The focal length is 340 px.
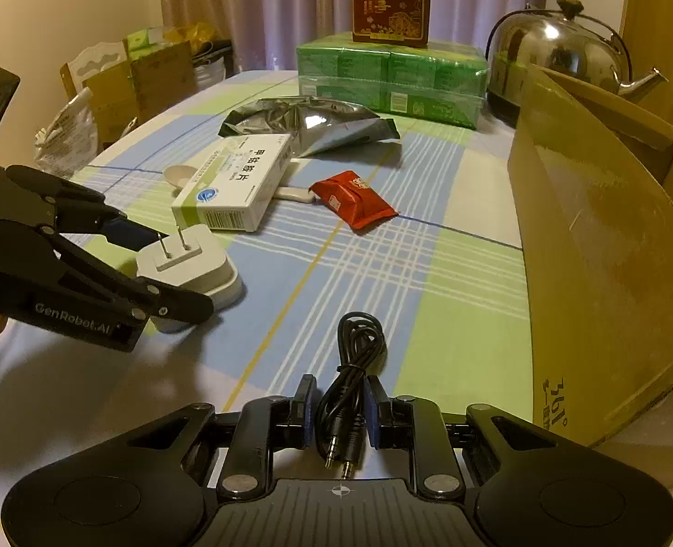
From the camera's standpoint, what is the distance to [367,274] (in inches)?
9.07

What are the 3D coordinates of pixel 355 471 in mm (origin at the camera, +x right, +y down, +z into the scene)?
(8, 82, 126)

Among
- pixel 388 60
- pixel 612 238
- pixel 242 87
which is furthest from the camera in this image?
pixel 242 87

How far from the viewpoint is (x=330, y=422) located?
122 mm

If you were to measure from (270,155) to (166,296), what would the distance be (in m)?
0.180

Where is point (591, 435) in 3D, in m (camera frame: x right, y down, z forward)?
(0.094, 0.057, 0.089)

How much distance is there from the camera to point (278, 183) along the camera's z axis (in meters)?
0.301

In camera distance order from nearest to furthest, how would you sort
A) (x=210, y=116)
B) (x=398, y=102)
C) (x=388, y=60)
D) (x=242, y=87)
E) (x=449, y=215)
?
(x=449, y=215), (x=388, y=60), (x=398, y=102), (x=210, y=116), (x=242, y=87)

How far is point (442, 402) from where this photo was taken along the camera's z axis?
16.3cm

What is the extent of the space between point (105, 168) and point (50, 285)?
0.387 m

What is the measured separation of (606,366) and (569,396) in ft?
0.103

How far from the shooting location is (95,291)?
0.114 m

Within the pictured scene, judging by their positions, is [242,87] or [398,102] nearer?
[398,102]

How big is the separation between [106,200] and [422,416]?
1.270ft

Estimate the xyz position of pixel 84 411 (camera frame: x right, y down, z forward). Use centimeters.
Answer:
(-15.2, 7.9, 15.3)

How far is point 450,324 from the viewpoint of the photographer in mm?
200

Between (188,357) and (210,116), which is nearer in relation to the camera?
(188,357)

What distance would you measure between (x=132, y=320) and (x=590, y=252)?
201 mm

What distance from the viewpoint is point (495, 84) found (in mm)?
451

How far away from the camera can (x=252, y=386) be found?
6.75 inches

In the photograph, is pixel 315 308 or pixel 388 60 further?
pixel 388 60

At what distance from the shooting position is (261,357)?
0.605 ft

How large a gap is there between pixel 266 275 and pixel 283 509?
0.191 meters
